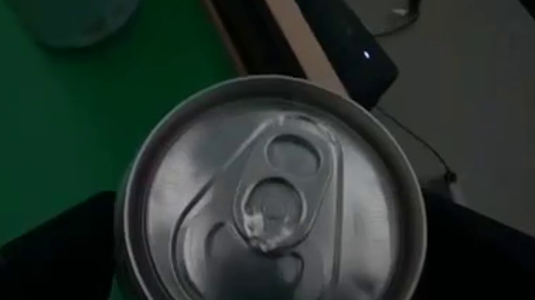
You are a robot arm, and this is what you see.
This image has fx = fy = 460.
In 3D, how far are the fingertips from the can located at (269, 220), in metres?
The can located at (269, 220) is 0.028 metres away.
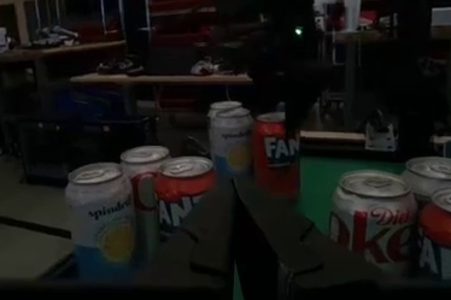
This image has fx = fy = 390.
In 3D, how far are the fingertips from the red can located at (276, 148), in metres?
The red can located at (276, 148) is 0.449 metres away.
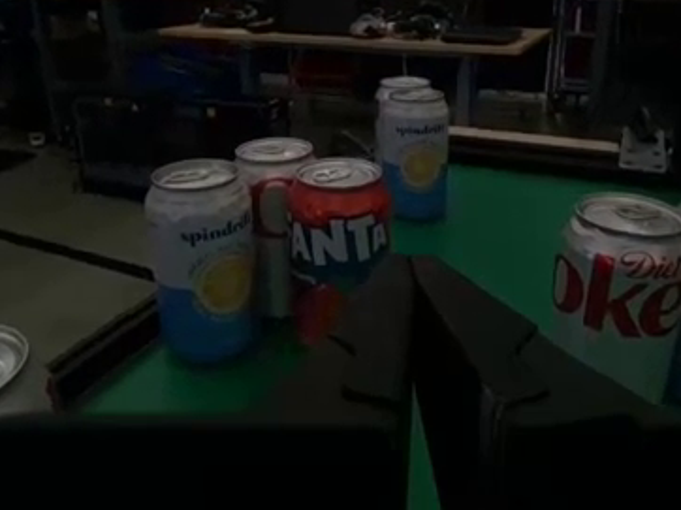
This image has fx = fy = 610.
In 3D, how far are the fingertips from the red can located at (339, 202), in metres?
The red can located at (339, 202) is 0.252 metres away.
